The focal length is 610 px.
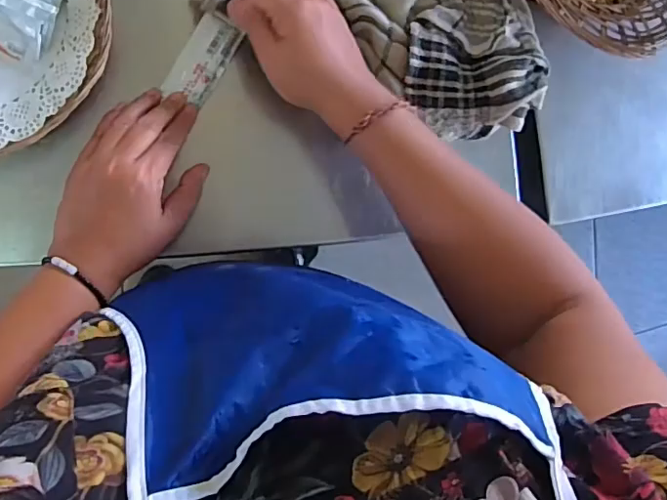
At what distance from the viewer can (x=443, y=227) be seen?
14.87 inches

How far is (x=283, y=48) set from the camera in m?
0.39

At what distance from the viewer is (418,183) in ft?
1.25

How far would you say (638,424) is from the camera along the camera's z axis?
0.806 feet

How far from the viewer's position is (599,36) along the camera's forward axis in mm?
485

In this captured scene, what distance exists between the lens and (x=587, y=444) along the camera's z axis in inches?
8.91

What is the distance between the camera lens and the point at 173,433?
9.46 inches
